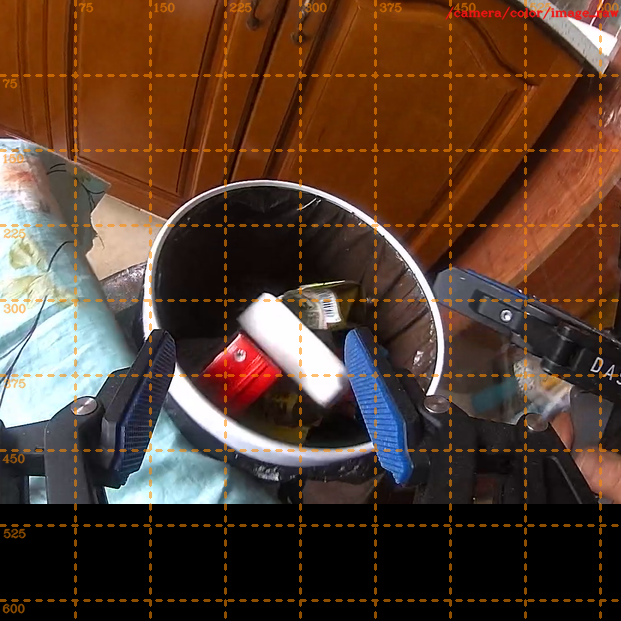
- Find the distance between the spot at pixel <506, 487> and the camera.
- I'd estimate 5.9 cm.
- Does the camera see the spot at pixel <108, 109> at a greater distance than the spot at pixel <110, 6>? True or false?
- true
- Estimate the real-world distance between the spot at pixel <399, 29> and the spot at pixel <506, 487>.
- Close to 44.2 cm.
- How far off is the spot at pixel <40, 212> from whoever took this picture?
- Around 21.9 cm.
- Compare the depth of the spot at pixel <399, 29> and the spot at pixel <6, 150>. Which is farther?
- It would be the spot at pixel <399, 29>.
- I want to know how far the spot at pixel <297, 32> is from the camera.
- Roughly 39.4 cm.
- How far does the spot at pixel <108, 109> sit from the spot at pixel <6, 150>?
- About 39.0 cm apart.
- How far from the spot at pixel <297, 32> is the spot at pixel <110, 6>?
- About 32.3 cm.
